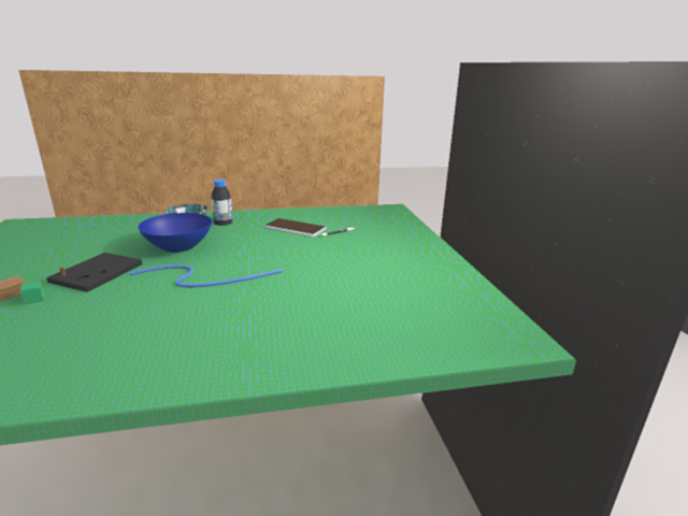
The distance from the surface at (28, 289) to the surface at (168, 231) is 0.347m.
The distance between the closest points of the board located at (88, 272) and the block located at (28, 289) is 0.036m.
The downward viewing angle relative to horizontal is 24°.
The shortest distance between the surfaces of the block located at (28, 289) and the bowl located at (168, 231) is 0.218m.
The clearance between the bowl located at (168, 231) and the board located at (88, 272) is 0.049m.
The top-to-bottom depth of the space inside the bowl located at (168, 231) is 0.056m.
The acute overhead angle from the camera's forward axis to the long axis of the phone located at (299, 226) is 66°.
